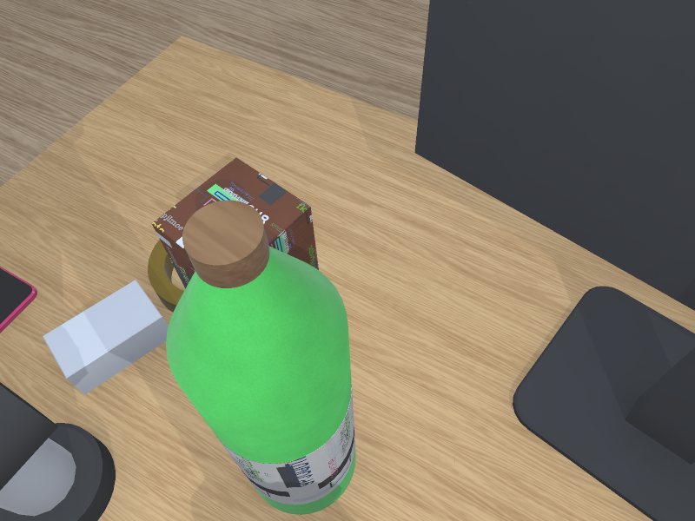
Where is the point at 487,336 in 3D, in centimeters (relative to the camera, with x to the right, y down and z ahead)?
(13.0, 7.1, 52.2)

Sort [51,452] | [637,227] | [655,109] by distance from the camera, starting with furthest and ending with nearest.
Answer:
1. [51,452]
2. [637,227]
3. [655,109]

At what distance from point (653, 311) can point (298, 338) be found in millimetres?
414

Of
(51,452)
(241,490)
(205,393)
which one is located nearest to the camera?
(205,393)

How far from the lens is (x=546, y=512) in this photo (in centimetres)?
43.7

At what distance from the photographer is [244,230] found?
0.207m

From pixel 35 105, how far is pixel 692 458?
2094mm

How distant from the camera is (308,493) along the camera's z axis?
0.385 m

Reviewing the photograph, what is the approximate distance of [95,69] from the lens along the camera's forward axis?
200.5cm

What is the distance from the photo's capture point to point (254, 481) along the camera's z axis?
37.1 centimetres

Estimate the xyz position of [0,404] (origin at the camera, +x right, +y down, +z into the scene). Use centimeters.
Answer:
(-20.6, 8.5, 33.4)

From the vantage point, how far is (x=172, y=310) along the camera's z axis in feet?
1.772

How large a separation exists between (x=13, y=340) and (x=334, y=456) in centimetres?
36.1

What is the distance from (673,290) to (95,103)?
76.63 inches

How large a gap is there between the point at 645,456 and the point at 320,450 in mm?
288

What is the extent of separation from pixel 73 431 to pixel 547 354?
1.321 ft

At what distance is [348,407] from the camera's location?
0.329 metres

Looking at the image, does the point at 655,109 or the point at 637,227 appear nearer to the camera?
the point at 655,109

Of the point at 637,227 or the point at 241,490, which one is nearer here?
the point at 637,227

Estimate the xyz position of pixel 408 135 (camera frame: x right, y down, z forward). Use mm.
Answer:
(73, -150, 672)

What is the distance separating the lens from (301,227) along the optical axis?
0.356 m

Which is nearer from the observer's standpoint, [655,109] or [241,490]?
[655,109]

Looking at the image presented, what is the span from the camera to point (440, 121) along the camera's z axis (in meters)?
0.416
